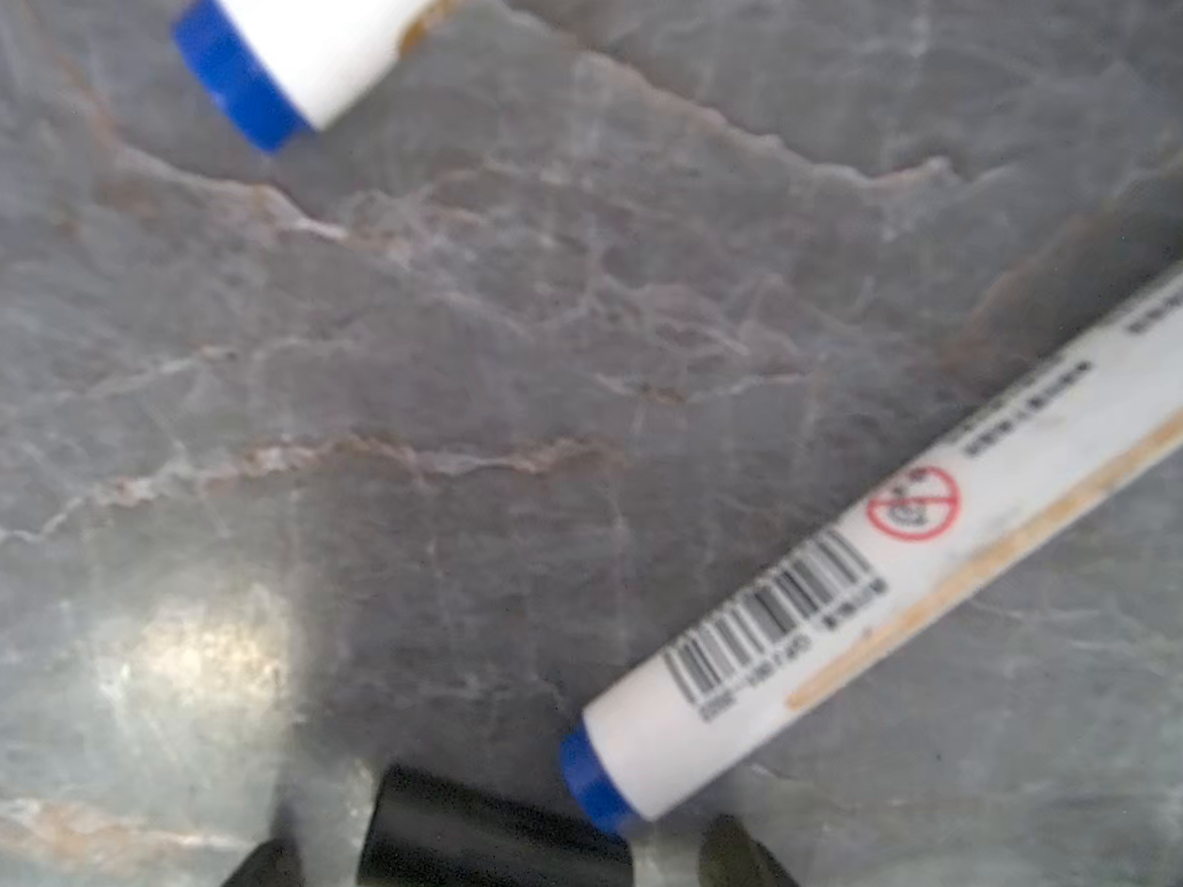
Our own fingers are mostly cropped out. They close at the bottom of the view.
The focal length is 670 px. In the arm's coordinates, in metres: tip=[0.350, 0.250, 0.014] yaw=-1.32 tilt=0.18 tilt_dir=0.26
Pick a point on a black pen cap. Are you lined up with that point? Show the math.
Black pen cap: at (494, 869)
Going straight down, the gripper lands at: (501, 878)
Offset right in the image ≈ -0.001 m
Offset up in the image ≈ 0.007 m
Image right, in the arm's axes = (cos(yaw), sin(yaw)) = (cos(-1.32), sin(-1.32)) = (0.248, -0.969)
Image up, in the arm's axes = (-sin(yaw), cos(yaw)) = (0.969, 0.248)
Move = offset right × image right + offset up × image up = -0.001 × (0.248, -0.969) + 0.007 × (0.969, 0.248) = (0.007, 0.003) m
Target = tip + move = (0.350, 0.250) + (0.007, 0.003) = (0.357, 0.253) m
Distance to move = √(0.007² + 0.003²) = 0.008 m
Lined up (within 0.02 m)? 0.008 < 0.02, so yes
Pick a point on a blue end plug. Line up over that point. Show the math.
Blue end plug: at (599, 783)
Going straight down, the gripper lands at: (501, 878)
Offset right in the image ≈ 0.011 m
Offset up in the image ≈ 0.024 m
Image right, in the arm's axes = (cos(yaw), sin(yaw)) = (cos(-1.32), sin(-1.32)) = (0.248, -0.969)
Image up, in the arm's axes = (-sin(yaw), cos(yaw)) = (0.969, 0.248)
Move = offset right × image right + offset up × image up = 0.011 × (0.248, -0.969) + 0.024 × (0.969, 0.248) = (0.026, -0.005) m
Target = tip + move = (0.350, 0.250) + (0.026, -0.005) = (0.376, 0.245) m
Distance to move = √(0.026² + (-0.005)²) = 0.026 m
Lined up before moving (within 0.02 m)? 0.026 ≥ 0.02, so no
